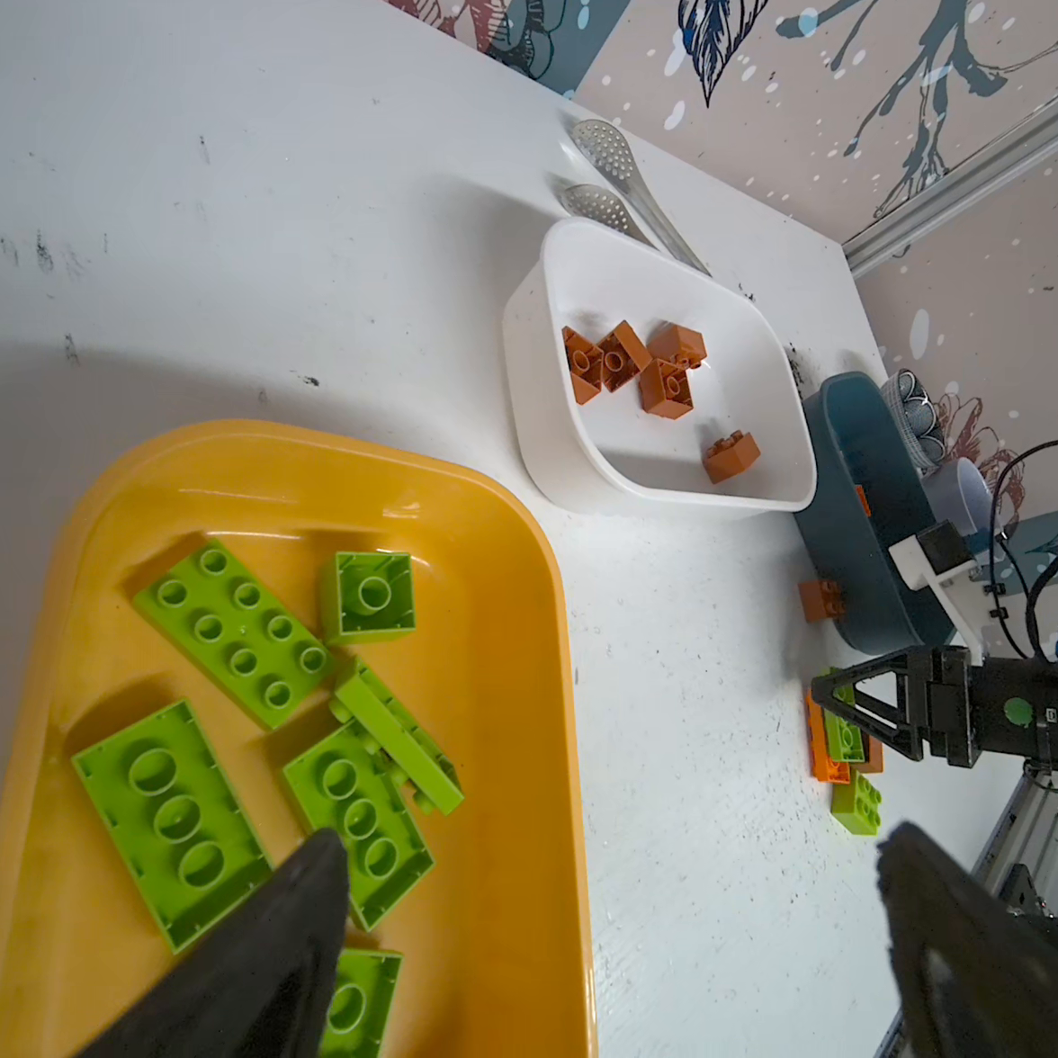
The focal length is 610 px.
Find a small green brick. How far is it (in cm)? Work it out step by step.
Position in the image: (338, 778)
Opposite edges: (321, 741), (401, 898)
Size in the image = sqrt((401 - 321)**2 + (898 - 741)**2) = 176 px
Real size ~ 6.4 cm
Depth = focal length * real size / size in the image = 610 * 6.4 / 176 = 22.2 cm
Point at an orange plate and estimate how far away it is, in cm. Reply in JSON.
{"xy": [296, 493], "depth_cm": 23.2}
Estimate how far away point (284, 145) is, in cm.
31.1
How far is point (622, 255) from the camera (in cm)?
38.8
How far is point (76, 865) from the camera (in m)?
0.182
